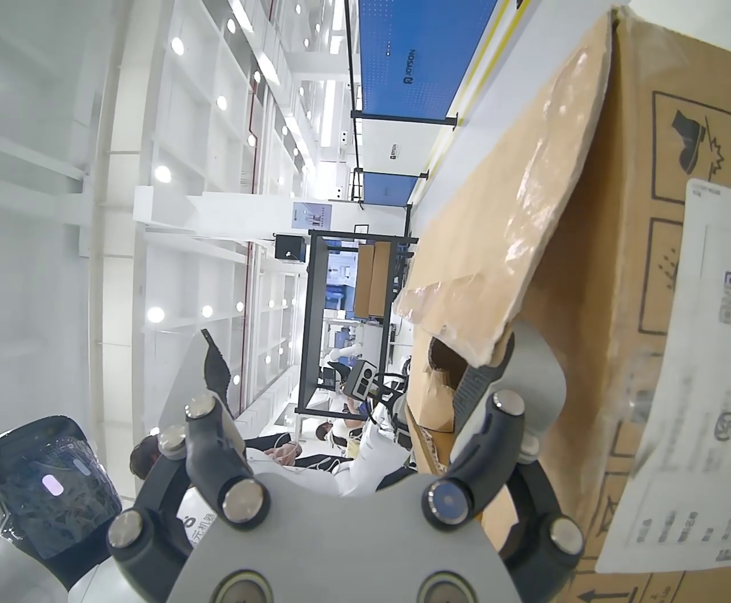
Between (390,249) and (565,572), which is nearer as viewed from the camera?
(565,572)

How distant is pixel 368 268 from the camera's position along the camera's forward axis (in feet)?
3.798

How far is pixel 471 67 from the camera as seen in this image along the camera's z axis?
2.148 meters

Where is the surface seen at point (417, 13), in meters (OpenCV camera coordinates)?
(0.432, -2.042, 1.740)

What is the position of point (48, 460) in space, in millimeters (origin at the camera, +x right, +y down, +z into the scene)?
(-479, 234, 408)

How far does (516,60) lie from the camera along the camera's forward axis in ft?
5.268

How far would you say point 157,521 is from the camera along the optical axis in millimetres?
66

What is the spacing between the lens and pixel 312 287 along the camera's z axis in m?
1.166

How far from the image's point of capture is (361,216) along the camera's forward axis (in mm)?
4691

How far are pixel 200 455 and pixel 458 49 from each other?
293.2 cm

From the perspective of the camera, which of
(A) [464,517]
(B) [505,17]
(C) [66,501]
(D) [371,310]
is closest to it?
(A) [464,517]

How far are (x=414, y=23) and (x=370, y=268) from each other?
2.023m

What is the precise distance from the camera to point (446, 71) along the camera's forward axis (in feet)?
7.245

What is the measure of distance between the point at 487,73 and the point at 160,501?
292.2 cm

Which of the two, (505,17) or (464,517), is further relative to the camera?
(505,17)

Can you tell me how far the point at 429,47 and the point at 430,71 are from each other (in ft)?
0.760

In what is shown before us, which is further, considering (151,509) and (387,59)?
(387,59)

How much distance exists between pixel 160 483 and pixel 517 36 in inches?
101.38

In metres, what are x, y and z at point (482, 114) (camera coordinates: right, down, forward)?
(1.040, -1.592, 2.165)

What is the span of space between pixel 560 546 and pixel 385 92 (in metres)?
3.214

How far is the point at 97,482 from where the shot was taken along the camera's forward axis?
1.506 ft

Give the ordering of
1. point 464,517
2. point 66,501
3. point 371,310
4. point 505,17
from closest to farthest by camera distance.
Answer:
point 464,517 → point 66,501 → point 371,310 → point 505,17

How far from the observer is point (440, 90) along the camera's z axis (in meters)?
2.415
